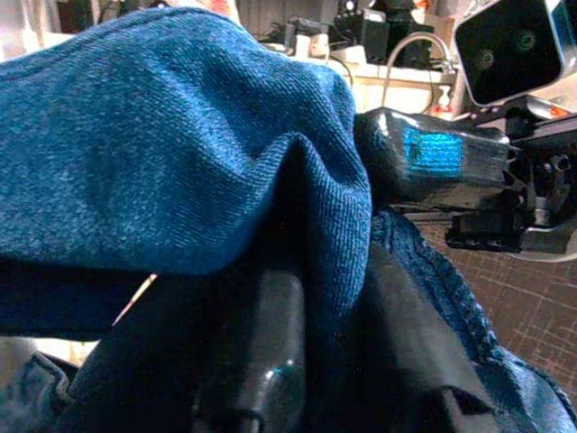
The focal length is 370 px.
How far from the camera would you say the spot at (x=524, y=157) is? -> 0.125m
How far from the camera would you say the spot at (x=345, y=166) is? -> 0.073m
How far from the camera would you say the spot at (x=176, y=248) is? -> 0.067m
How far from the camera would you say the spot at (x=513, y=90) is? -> 0.147m
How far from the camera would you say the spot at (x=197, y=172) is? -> 0.066m
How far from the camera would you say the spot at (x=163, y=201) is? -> 0.066m
